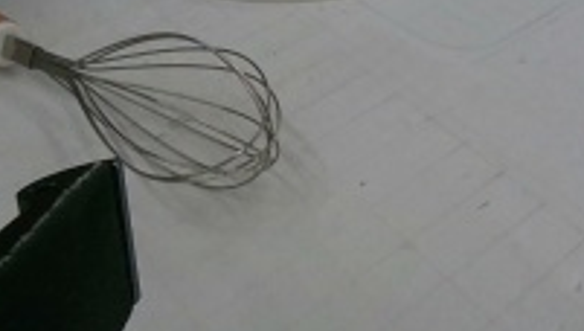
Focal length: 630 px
**Question:** How far is the whisk at x=178, y=105 from me, looking through this camera?
a) 6.1 cm
b) 10.1 cm
c) 16.5 cm
d) 27.2 cm
**Answer:** d

**Question:** How far is point x=466, y=88 from me, looking through this camera?
a) 52.5 cm
b) 25.9 cm
**Answer:** b

**Question:** How far is point x=233, y=53 from me, looking through this camera?
a) 108.7 cm
b) 56.4 cm
c) 29.2 cm
**Answer:** c

**Question:** How far is point x=294, y=262 from me, looking through this camera?
a) 13.6 cm
b) 21.2 cm
c) 32.8 cm
**Answer:** b

**Question:** How far is point x=477, y=222 from me, looking through this camera?
a) 21.3 cm
b) 38.0 cm
c) 6.7 cm
d) 11.9 cm
**Answer:** a

